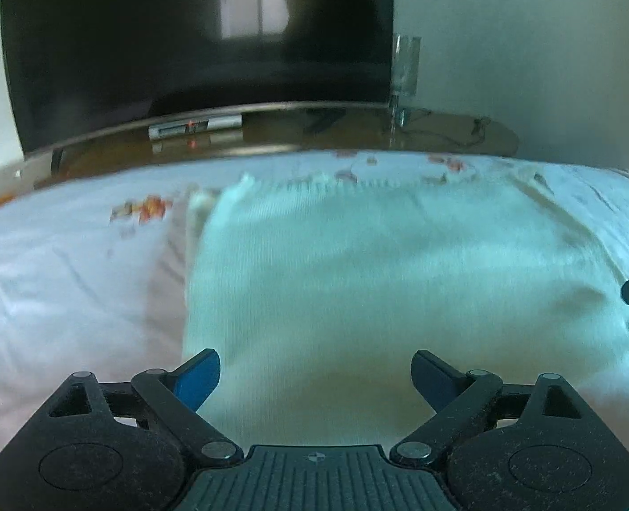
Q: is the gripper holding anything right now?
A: no, its jaws are open and there's nothing between them being gripped.
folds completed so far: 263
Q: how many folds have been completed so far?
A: 263 folds
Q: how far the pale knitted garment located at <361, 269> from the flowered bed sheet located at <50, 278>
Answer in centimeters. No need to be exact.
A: 29
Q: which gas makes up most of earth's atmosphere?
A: nitrogen
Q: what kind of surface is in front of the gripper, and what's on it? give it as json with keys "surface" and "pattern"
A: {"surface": "bed or table covered with a pale sheet", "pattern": "flowers"}
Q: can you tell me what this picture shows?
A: a black gripper faces a pale green knitted piece of fabric laid out on a light flowered sheet, with a dark screen on a stand behind it.
